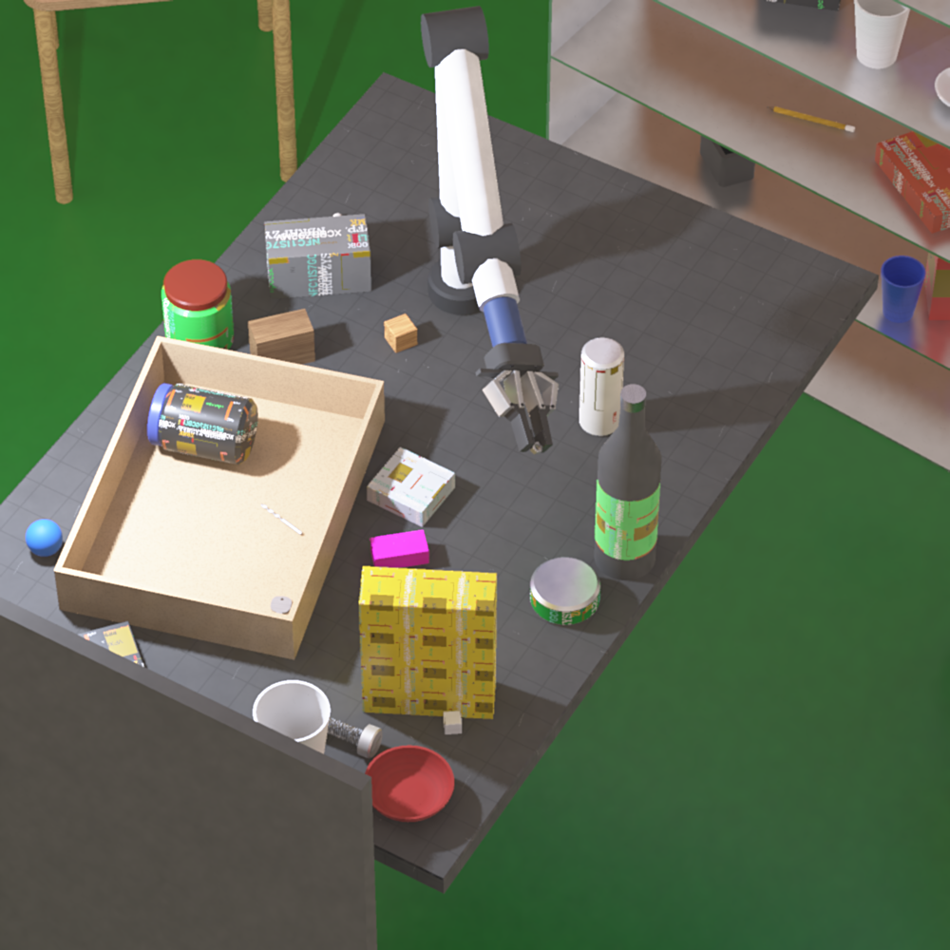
d(the bolt at (357,736), the box at (410,486)) ... 0.39 m
the bolt at (357,736) distance from lens ... 4.32 m
the block at (400,550) → the spot at pixel (580,347) length ... 0.43 m
the spot at pixel (419,713) to the spot at pixel (85,591) dist ... 0.43 m
the block at (400,550) distance from lens ... 4.51 m
the box at (410,486) depth from viewpoint ... 4.57 m
the spot at pixel (303,405) distance from viewpoint ... 4.69 m
